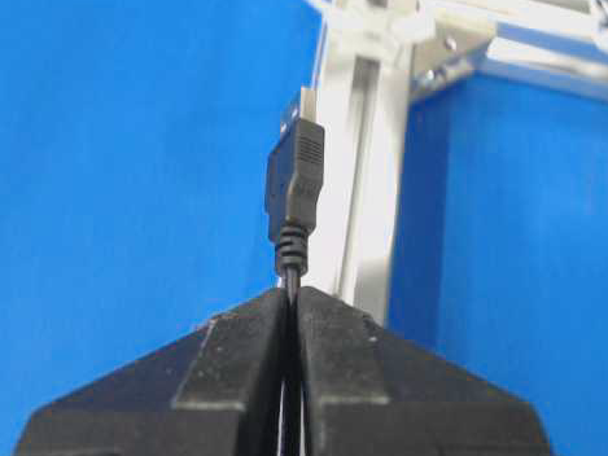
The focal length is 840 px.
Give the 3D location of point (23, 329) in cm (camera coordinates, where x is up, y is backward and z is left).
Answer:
(-2.9, -23.8, 8.0)

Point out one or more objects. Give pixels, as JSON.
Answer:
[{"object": "wire", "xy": [296, 193]}]

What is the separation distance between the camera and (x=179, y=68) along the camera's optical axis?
11.53 inches

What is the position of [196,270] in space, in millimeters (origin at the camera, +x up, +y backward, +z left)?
(-13, -256, 33)

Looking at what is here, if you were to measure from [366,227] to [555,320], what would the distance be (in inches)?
2.95

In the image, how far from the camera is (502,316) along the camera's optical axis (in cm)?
26.8

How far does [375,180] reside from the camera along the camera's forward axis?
251mm

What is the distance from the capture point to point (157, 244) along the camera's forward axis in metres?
0.258

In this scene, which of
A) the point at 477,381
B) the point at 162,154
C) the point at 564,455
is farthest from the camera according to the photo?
the point at 162,154

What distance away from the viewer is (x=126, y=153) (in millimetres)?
272

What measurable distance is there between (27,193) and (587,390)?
183 millimetres

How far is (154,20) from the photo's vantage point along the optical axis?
0.301m

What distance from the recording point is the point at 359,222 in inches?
9.67

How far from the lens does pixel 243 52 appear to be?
0.302 meters

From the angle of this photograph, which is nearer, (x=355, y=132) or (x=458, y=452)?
(x=458, y=452)

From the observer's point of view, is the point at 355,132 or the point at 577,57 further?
the point at 577,57

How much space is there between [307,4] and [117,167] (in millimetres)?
101

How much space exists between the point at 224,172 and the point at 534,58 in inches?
4.74
